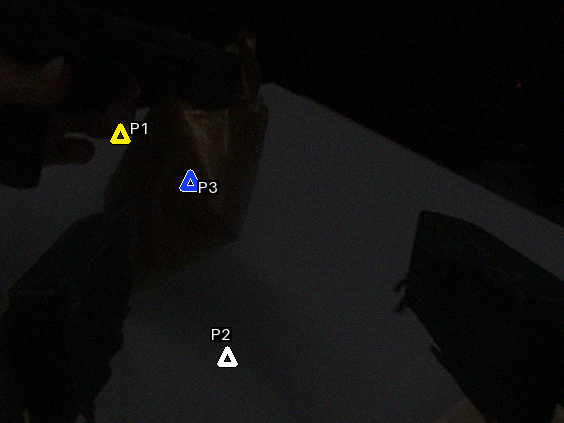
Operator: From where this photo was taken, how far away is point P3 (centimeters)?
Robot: 19.3 cm
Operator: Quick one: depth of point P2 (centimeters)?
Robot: 30.6 cm
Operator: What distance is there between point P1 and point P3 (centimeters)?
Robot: 40.5 cm
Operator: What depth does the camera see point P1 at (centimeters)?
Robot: 55.2 cm
